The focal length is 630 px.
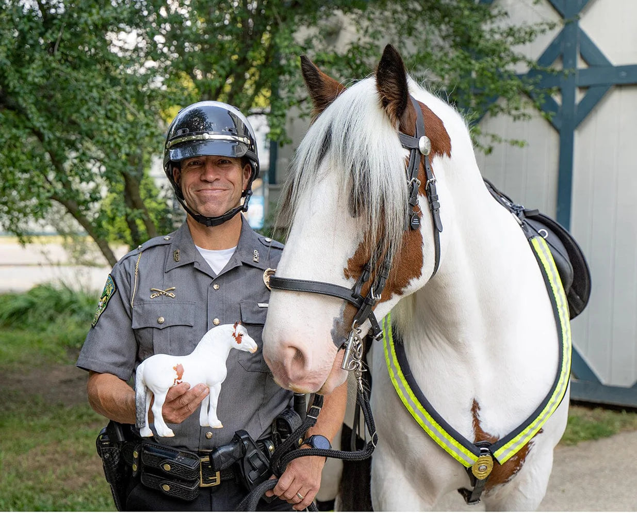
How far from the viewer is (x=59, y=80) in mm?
4191

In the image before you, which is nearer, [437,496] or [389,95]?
[389,95]

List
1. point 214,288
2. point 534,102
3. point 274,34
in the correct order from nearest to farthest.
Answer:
point 214,288 → point 274,34 → point 534,102

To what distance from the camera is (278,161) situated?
7.80 metres

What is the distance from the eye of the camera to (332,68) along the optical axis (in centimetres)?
541

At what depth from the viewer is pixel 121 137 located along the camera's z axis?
4.17 meters

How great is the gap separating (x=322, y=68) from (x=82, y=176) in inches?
86.0

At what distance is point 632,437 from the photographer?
5770 millimetres

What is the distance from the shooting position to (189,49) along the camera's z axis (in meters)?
5.20

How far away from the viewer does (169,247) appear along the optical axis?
6.81ft

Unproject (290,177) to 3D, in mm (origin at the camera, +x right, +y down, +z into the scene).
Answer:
(-78, -222, 1770)

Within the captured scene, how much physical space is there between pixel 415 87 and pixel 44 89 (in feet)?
11.6

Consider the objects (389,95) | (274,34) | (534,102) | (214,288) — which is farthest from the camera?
(534,102)

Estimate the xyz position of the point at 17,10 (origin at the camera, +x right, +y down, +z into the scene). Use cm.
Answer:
(-195, -159, 406)

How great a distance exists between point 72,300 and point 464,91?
23.2ft

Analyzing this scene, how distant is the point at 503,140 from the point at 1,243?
2362 centimetres

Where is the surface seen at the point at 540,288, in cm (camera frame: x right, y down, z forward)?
(81, 12, 229)

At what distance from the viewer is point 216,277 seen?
2023 mm

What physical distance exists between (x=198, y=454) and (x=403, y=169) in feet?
3.37

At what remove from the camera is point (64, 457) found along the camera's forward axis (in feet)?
16.1

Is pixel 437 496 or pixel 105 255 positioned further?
pixel 105 255

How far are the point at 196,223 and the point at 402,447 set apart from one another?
1.07 metres

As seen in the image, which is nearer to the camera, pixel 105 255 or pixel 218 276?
pixel 218 276
